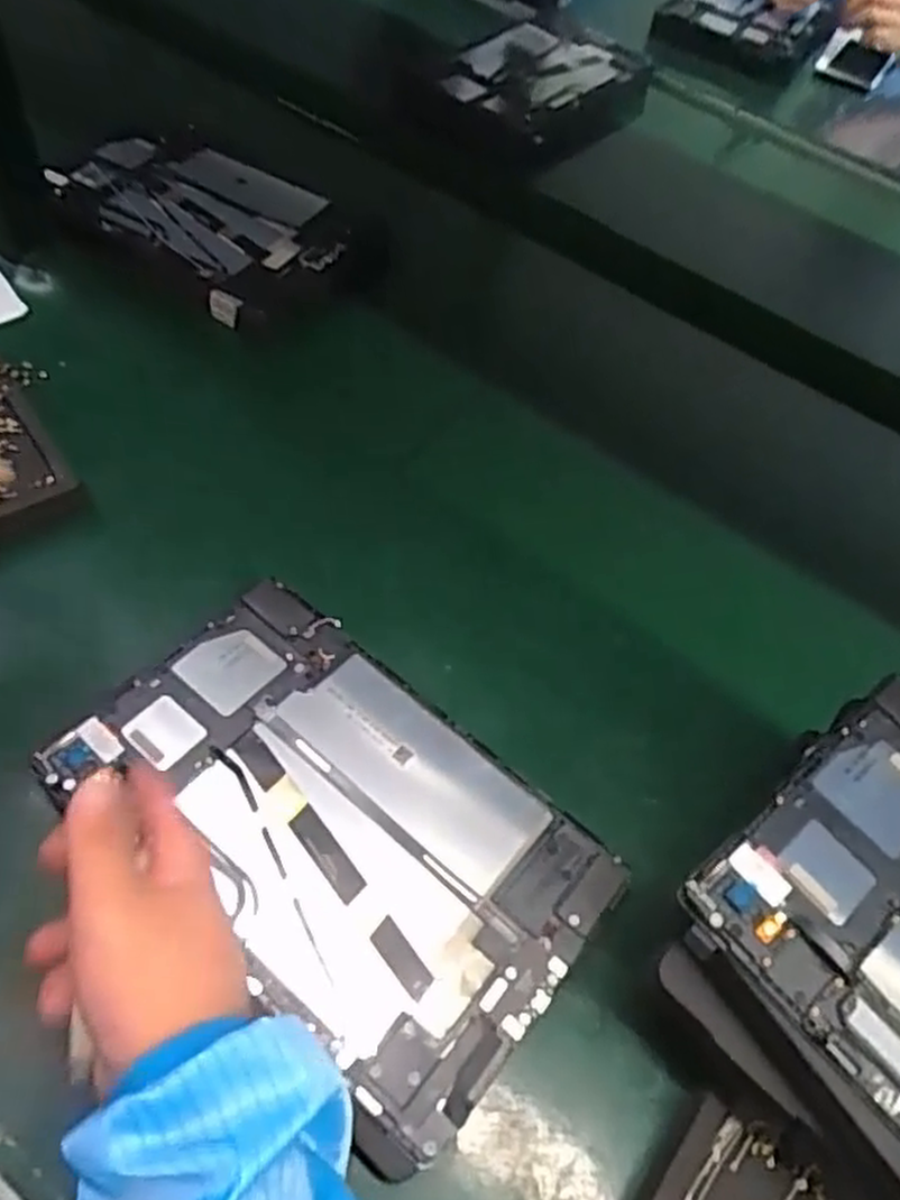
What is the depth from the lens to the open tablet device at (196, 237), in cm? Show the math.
Edges: (48, 167), (319, 302)
Physical size parallel to the image plane ≈ 23.5 cm
Size in the image = sqrt((319 - 48)^2 + (302 - 167)^2) = 303 px
Focal length ≈ 840 px
Distance from the camera = focal length * physical size / size in the image = 840 * 23.5 / 303 = 65.1 cm
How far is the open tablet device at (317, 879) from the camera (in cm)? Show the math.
Edges: (128, 682), (484, 1095)
Physical size parallel to the image plane ≈ 25.0 cm
Size in the image = sqrt((484 - 128)^2 + (1095 - 682)^2) = 545 px
Distance from the camera = focal length * physical size / size in the image = 840 * 25.0 / 545 = 38.5 cm
